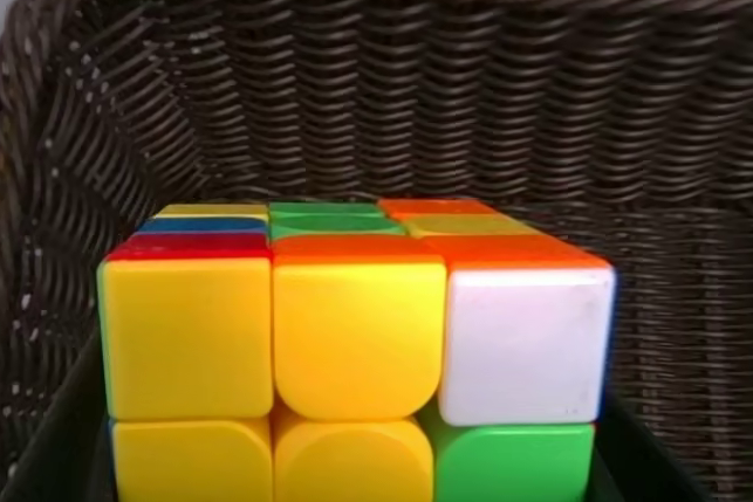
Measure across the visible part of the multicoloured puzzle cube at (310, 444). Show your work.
True size ≈ 6.0 cm
Edge pixels: (114, 448), (592, 440)
Size in pixels = √((592 - 114)² + (448 - 440)²) = 478 px
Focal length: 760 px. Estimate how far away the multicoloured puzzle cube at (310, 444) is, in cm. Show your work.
Depth = focal length · true size / size in pixels = 760 · 6.0 / 478 = 9.5 cm
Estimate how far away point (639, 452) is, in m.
0.10
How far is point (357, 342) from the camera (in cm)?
9.0
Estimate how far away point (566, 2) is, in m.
0.20
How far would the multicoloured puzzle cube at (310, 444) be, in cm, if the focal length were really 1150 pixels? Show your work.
Depth = focal length · true size / size in pixels = 1150 · 6.0 / 478 = 14.4 cm
